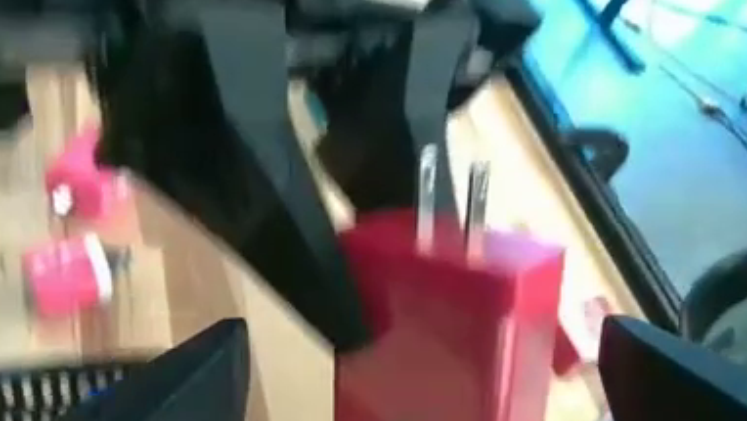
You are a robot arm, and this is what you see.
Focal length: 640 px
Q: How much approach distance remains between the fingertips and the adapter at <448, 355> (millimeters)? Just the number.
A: 14
